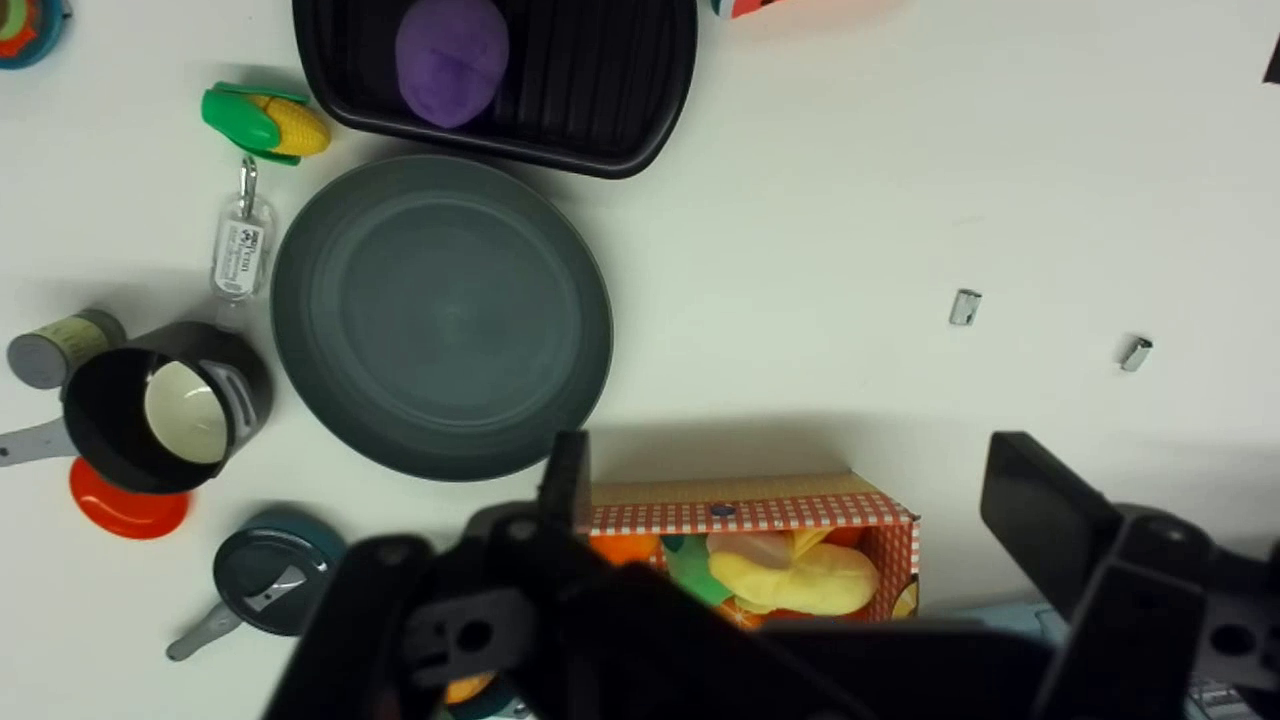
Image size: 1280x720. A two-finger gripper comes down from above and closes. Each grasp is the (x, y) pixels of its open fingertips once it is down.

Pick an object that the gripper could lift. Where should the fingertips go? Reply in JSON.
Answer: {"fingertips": [[211, 255], [275, 267]]}

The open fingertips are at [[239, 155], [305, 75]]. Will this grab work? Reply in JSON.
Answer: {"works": true}

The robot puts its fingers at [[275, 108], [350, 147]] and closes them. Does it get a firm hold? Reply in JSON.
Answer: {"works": false, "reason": "finger_hits_object"}

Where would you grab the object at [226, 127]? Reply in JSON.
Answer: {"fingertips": [[262, 166], [290, 78]]}

